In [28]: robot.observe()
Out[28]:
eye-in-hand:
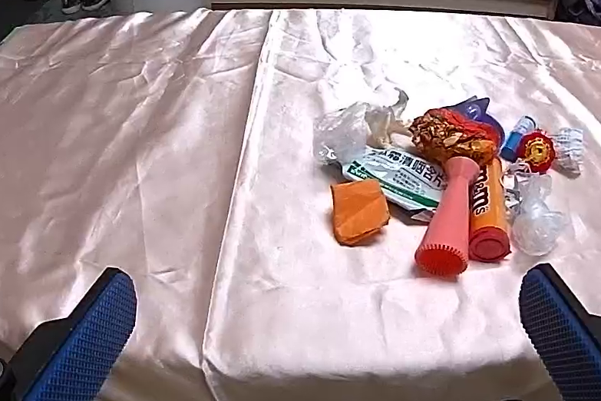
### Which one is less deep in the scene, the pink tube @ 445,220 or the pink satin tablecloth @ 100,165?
the pink tube

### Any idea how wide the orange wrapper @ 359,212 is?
roughly 42 millimeters

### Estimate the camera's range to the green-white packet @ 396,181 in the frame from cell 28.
roughly 376 millimeters

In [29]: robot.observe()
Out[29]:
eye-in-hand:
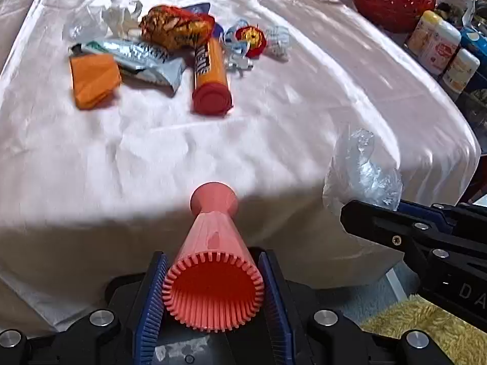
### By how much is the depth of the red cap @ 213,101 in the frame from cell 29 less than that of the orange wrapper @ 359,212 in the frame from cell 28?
99 millimeters

